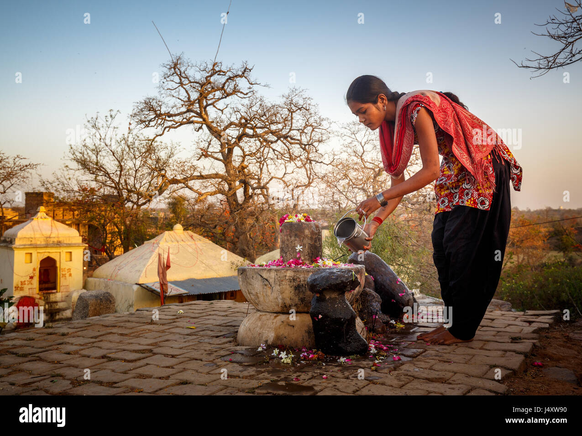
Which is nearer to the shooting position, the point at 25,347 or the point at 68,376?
the point at 68,376

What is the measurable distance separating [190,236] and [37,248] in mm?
5910

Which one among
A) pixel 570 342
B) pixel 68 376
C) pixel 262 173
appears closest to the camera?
pixel 68 376

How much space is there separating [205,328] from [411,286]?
7122mm

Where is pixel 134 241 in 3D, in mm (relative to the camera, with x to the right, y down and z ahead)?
(-8744, 1292, 22358)

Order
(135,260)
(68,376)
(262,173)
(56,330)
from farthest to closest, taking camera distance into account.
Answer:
(262,173) → (135,260) → (56,330) → (68,376)

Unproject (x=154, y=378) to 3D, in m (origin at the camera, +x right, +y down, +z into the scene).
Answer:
(-0.99, 1.17, 2.91)

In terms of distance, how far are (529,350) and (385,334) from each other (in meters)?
1.39

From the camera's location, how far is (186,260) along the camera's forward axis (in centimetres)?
1551

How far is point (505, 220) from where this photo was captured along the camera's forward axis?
10.9ft

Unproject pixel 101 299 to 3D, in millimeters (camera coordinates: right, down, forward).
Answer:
(-5843, 2508, 12288)

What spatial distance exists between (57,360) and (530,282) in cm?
793

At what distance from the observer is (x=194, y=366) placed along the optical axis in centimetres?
320

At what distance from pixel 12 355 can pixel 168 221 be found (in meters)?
20.5

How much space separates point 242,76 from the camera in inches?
720

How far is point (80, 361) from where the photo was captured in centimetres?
341

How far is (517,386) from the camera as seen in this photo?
2.56m

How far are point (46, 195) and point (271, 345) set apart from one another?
69.6ft

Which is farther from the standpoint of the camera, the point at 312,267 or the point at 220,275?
the point at 220,275

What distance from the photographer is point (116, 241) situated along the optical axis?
21987mm

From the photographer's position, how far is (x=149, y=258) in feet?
47.7

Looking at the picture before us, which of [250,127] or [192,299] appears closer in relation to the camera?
[192,299]

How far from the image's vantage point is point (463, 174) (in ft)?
11.0
